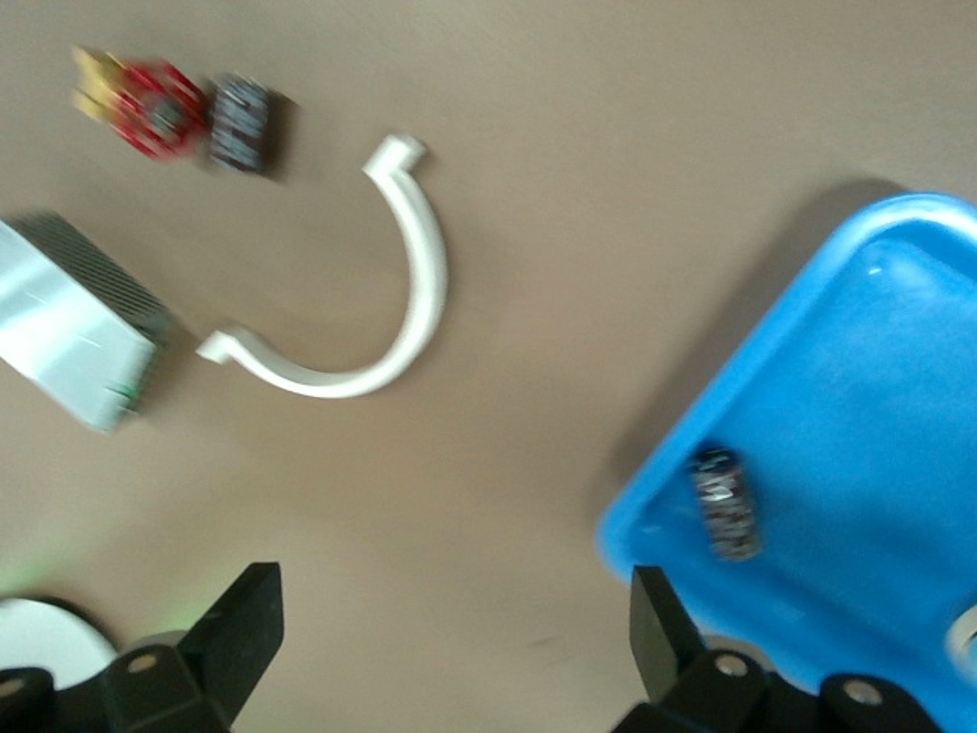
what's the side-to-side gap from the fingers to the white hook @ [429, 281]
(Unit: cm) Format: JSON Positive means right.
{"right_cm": -2.6}
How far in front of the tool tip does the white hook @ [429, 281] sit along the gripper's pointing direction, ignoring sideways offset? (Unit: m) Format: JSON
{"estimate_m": 0.178}
